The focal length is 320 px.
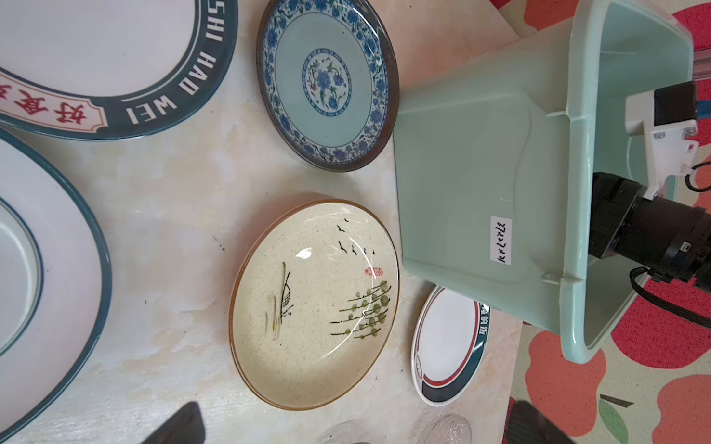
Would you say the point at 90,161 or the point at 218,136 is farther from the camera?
the point at 218,136

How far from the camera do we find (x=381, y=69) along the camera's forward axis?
32.9 centimetres

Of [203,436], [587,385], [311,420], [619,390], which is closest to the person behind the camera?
[203,436]

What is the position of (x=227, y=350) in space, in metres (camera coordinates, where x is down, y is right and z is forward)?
(0.102, -0.108, 0.270)

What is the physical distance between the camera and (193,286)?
24.9 centimetres

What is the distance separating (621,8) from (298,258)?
29.6cm

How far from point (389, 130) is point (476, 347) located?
356mm

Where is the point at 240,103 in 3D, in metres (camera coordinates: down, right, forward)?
(-0.087, -0.091, 0.259)

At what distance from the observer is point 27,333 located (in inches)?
7.58

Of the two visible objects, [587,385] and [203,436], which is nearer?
[203,436]

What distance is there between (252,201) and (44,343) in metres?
0.154

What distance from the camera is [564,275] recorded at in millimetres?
211

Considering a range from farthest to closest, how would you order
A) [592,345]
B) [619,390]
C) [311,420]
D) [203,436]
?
[619,390], [311,420], [592,345], [203,436]

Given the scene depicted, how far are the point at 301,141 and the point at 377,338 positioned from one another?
205mm

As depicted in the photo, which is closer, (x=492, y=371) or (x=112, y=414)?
(x=112, y=414)

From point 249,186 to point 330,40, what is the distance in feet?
0.479

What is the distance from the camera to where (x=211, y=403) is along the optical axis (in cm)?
26.4

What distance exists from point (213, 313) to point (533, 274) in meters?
0.248

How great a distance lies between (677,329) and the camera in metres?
0.511

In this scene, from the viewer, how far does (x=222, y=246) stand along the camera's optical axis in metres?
0.260

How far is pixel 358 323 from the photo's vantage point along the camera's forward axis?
13.62 inches

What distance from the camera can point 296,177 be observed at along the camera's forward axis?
29.5 cm

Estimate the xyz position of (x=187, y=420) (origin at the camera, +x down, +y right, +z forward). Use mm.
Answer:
(49, -44, 84)
